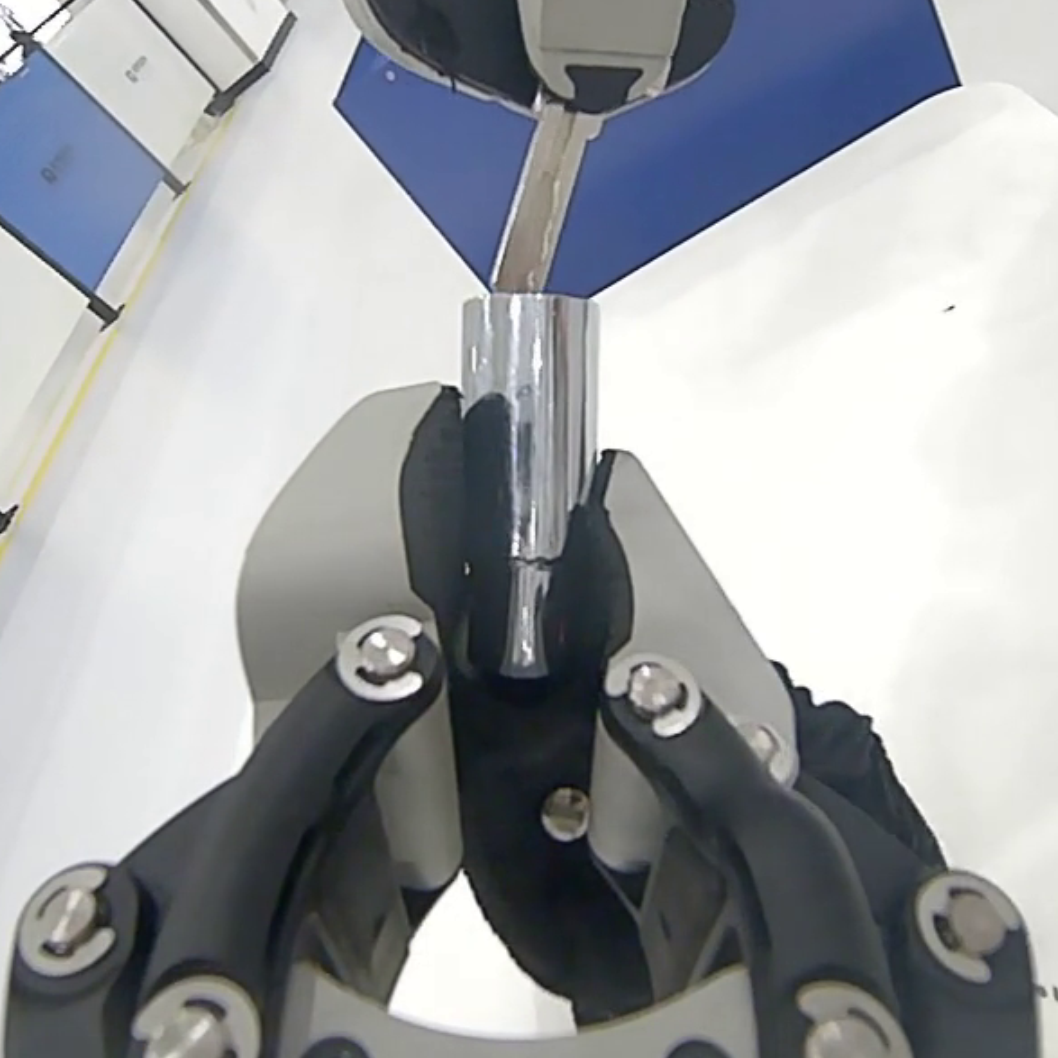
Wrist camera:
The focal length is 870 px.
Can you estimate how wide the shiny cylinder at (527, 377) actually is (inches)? I'd say 0.6 in.
